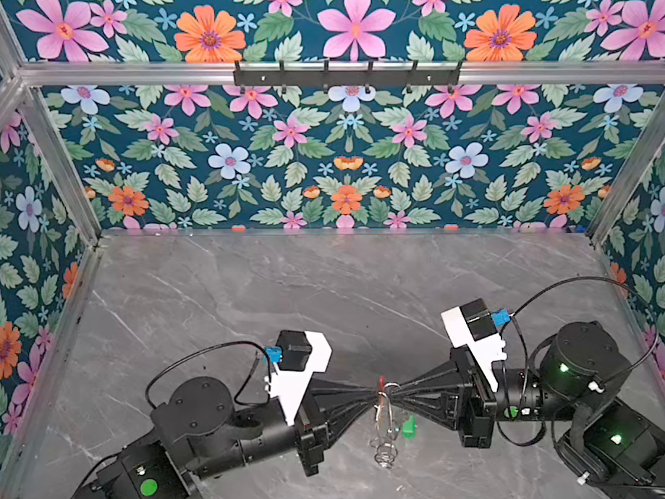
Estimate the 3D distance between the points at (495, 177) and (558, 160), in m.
0.13
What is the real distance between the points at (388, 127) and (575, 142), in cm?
39.2
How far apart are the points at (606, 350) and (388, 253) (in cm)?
71.9
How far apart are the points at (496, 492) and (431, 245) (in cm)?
55.2
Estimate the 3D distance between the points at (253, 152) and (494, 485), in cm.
77.4
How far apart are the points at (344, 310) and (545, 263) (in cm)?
46.5
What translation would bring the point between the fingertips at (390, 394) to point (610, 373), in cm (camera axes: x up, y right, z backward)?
4.0, 18.9, 9.9
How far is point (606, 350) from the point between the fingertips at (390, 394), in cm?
21.9
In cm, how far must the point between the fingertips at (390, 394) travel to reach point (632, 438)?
24.0
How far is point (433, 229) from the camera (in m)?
1.26
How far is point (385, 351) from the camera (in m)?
1.03
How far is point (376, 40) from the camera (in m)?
0.92
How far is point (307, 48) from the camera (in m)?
0.93
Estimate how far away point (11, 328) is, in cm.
97.3
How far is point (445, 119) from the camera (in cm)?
104.8
